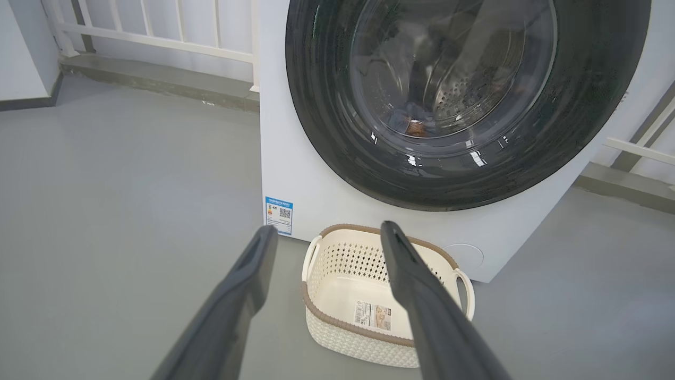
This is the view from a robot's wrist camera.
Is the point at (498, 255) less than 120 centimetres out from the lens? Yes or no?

Yes.

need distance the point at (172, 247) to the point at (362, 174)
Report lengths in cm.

47 centimetres.

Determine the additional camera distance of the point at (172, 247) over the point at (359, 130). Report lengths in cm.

13 centimetres.

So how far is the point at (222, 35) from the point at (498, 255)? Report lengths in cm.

134 centimetres.

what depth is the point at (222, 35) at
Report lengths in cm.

114 centimetres.

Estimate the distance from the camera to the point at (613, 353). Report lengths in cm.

55 centimetres.

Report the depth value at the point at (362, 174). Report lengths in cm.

47 centimetres.

